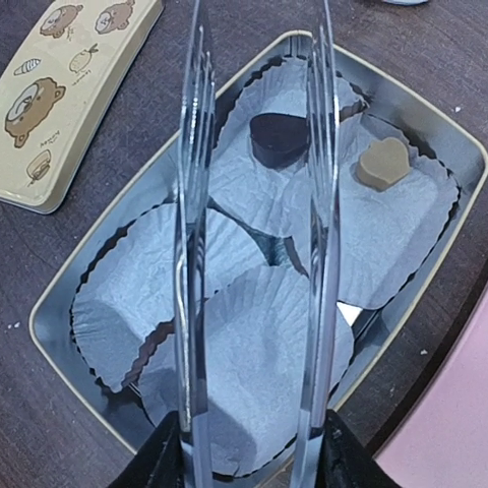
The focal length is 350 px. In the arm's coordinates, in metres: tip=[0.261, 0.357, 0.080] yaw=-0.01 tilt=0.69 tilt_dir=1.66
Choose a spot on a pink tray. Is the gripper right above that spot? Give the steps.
Pink tray: at (486, 427)
Where the gripper would land: (262, 393)
Gap right in the picture ≈ 0.121 m
Gap up in the picture ≈ -0.035 m
Picture right, in the arm's axes = (cos(yaw), sin(yaw)) = (cos(-0.01), sin(-0.01)) = (1.000, -0.010)
Picture up, in the arm's axes = (-sin(yaw), cos(yaw)) = (0.010, 1.000)
Move = gap right × picture right + gap up × picture up = 0.121 × (1.000, -0.010) + (-0.035) × (0.010, 1.000) = (0.121, -0.036) m
New position = tip + move = (0.261, 0.357) + (0.121, -0.036) = (0.382, 0.321) m
Length of the move = √(0.121² + (-0.036)²) = 0.126 m
Lined up (within 0.02 m)? 0.126 ≥ 0.02, so no
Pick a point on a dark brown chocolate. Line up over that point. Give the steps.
Dark brown chocolate: at (278, 134)
Where the gripper would land: (262, 393)
Gap right in the picture ≈ 0.012 m
Gap up in the picture ≈ 0.123 m
Picture right, in the arm's axes = (cos(yaw), sin(yaw)) = (cos(-0.01), sin(-0.01)) = (1.000, -0.010)
Picture up, in the arm's axes = (-sin(yaw), cos(yaw)) = (0.010, 1.000)
Move = gap right × picture right + gap up × picture up = 0.012 × (1.000, -0.010) + 0.123 × (0.010, 1.000) = (0.013, 0.123) m
New position = tip + move = (0.261, 0.357) + (0.013, 0.123) = (0.274, 0.480) m
Length of the move = √(0.013² + 0.123²) = 0.124 m
Already lined up (within 0.02 m)? 0.124 ≥ 0.02, so no
